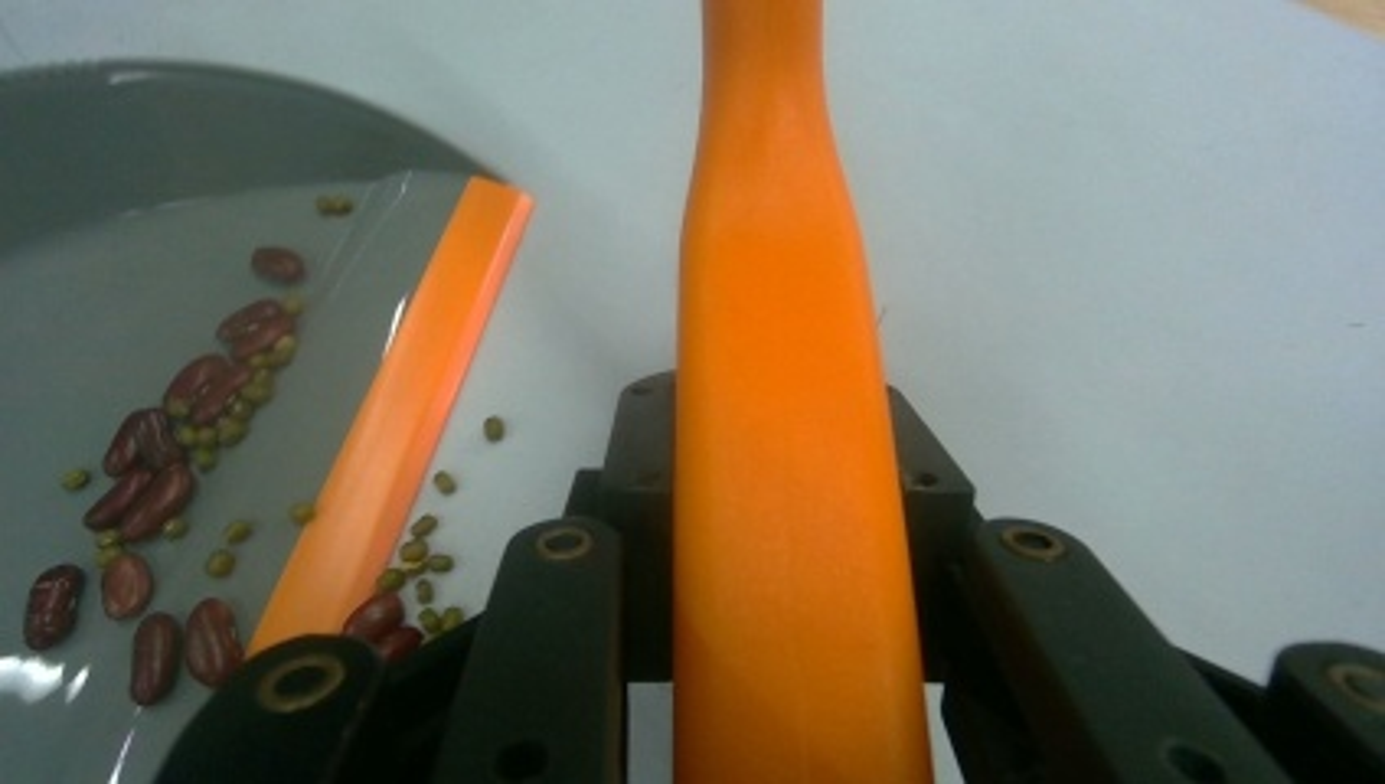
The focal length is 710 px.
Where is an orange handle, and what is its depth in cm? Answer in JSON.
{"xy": [795, 638], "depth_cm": 6.6}
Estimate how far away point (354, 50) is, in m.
0.211
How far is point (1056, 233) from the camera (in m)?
0.175
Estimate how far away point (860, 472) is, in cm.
7.4
